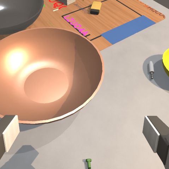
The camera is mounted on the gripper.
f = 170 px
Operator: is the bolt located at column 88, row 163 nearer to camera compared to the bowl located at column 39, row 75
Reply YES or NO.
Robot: YES
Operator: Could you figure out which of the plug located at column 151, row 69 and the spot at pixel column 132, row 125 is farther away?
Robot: The plug located at column 151, row 69 is further.
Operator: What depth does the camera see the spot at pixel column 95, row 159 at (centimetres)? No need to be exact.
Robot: I'd estimate 21 cm.
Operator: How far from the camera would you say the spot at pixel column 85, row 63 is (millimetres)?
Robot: Approximately 283 mm.
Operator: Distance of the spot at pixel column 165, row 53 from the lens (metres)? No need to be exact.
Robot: Around 0.29 m.
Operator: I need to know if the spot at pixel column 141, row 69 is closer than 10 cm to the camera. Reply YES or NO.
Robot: NO
